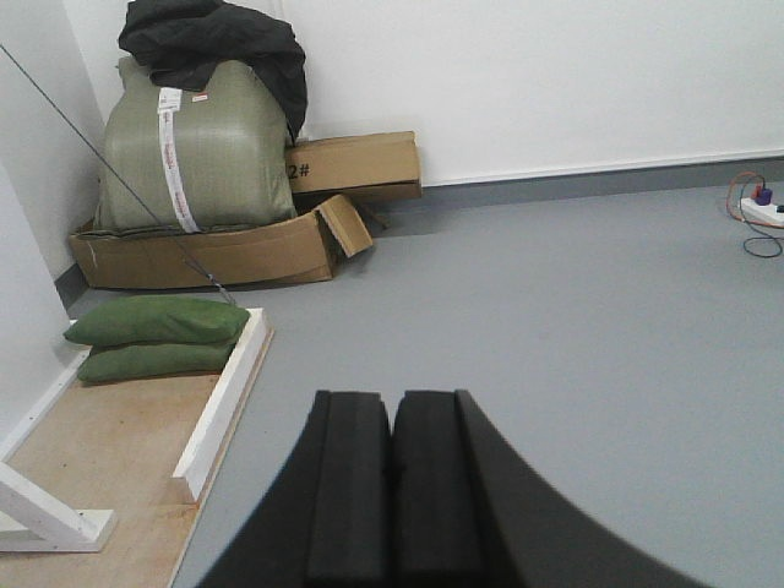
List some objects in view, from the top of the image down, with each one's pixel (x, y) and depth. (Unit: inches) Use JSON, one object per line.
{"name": "black jacket", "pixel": [183, 42], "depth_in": 78.0}
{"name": "green sandbag", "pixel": [230, 136], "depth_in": 75.7}
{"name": "brown cardboard box", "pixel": [377, 167], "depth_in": 85.4}
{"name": "brown cardboard box", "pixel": [306, 248], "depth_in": 79.4}
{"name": "green sandbag", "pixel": [128, 320], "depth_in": 64.4}
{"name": "green sandbag", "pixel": [131, 361], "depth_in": 65.1}
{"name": "wooden platform", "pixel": [119, 447], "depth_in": 57.0}

